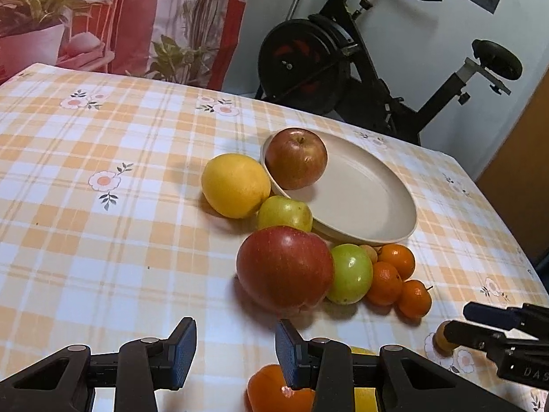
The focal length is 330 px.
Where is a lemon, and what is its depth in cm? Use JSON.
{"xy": [234, 181], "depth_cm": 26.9}
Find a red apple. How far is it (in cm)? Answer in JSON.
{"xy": [284, 266], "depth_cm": 21.2}
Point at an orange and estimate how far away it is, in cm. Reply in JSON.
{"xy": [385, 290], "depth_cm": 25.9}
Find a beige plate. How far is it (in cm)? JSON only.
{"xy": [357, 201], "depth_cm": 36.9}
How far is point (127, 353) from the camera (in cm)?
9.4
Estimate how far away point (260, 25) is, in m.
1.362
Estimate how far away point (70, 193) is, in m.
0.277
